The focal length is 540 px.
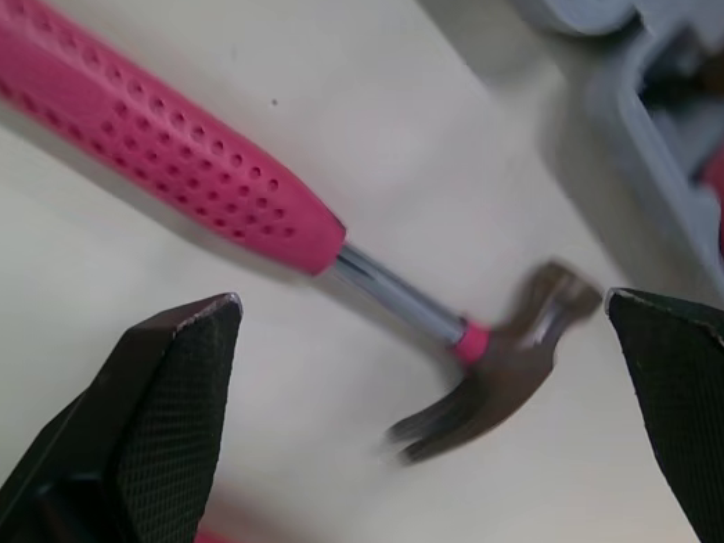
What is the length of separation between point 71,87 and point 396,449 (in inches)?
4.83

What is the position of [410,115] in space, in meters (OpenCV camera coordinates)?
(0.012, -0.038, 0.129)

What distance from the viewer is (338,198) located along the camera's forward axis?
132mm

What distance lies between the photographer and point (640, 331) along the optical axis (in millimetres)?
87

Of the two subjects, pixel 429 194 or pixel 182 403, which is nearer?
pixel 182 403

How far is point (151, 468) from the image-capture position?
0.064 metres

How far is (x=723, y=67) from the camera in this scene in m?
0.135

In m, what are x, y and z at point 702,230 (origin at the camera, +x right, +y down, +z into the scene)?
(0.094, -0.011, 0.144)

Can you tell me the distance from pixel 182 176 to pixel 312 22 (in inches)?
1.75

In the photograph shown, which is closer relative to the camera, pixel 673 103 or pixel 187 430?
pixel 187 430

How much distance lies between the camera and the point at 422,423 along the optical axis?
159 millimetres

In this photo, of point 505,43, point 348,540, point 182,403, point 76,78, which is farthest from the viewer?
point 348,540

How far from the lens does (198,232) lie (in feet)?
0.414

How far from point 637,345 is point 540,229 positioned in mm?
67

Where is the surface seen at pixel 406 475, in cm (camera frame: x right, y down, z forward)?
(1.3, 6.2, 16.3)

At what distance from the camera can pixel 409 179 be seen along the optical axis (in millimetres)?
135

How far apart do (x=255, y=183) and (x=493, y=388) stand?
88 millimetres

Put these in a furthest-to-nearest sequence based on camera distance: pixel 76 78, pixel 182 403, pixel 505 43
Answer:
pixel 505 43
pixel 76 78
pixel 182 403

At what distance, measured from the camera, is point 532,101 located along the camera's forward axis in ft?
0.445

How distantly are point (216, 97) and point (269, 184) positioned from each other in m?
0.025

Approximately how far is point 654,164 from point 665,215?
0.061 ft

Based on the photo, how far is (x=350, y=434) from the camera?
0.502ft

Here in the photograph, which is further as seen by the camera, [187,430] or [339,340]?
[339,340]
